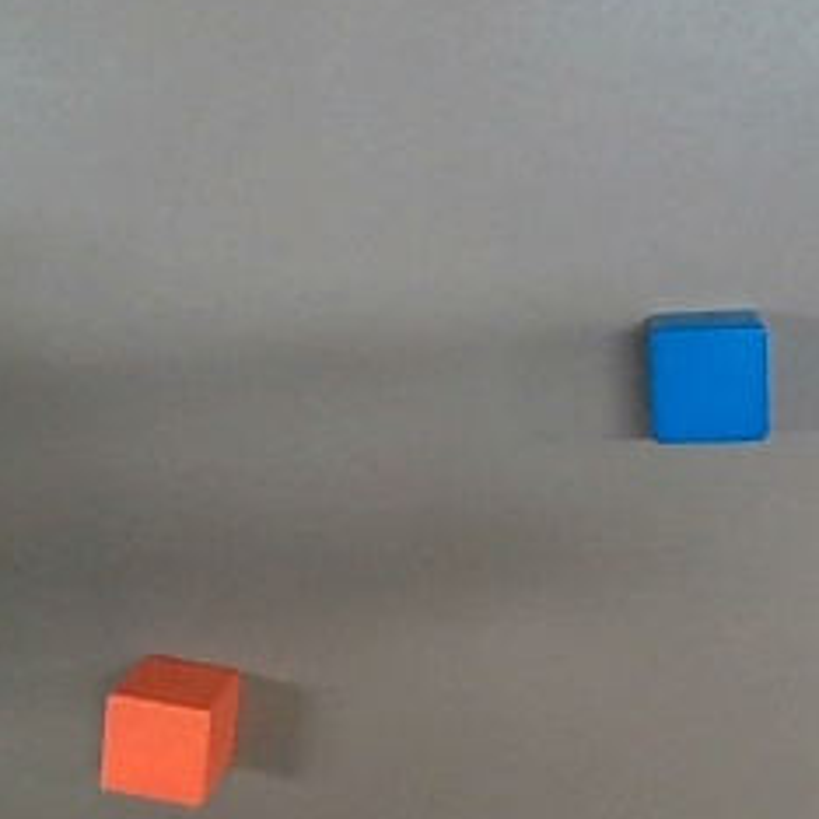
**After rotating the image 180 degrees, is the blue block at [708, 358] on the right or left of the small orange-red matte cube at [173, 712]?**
left

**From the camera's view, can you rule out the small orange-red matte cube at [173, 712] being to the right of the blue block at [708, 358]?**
yes

